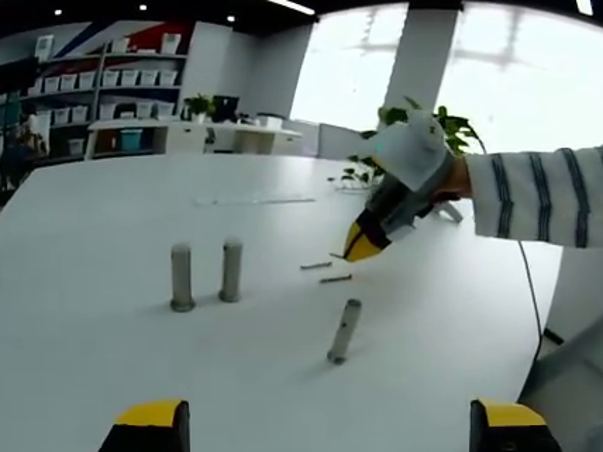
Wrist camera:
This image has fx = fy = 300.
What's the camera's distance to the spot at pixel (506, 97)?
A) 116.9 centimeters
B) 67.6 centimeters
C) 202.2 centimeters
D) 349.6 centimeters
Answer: C
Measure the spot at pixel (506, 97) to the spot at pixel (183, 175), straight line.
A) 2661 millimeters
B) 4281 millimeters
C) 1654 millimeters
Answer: A
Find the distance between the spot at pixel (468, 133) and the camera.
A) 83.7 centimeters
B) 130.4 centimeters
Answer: A
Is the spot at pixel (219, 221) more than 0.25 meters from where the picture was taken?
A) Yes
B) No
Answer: A
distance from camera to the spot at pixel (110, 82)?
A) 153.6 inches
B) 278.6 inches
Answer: A
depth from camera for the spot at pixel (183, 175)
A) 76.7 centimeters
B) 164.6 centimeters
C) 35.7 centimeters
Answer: A
